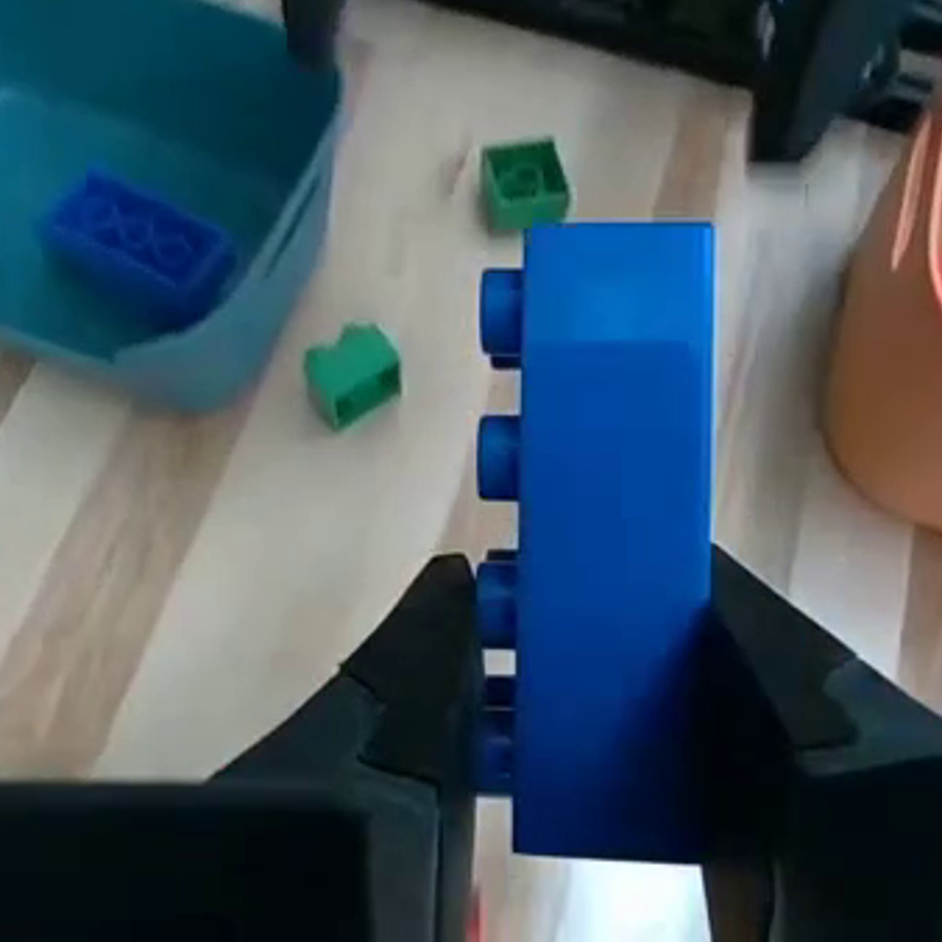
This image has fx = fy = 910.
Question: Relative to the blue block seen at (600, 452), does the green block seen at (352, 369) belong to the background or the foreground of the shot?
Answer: the background

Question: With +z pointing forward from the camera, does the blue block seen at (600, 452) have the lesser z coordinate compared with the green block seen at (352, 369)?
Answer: yes

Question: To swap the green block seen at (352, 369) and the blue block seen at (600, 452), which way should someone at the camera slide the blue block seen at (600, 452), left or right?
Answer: left

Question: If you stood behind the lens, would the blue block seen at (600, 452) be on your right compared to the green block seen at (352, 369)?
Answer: yes

